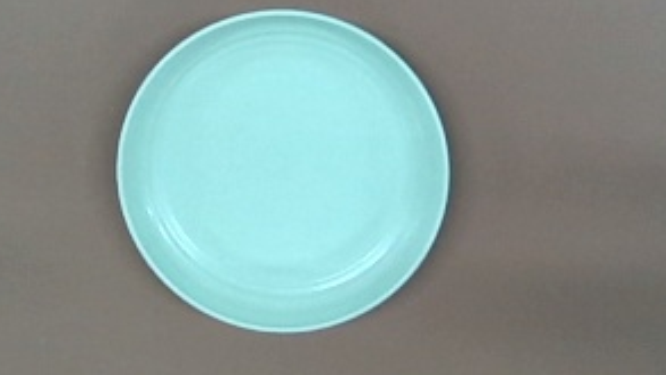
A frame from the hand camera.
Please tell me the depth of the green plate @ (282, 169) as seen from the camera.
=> 546 mm
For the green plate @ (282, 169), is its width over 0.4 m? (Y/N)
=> N
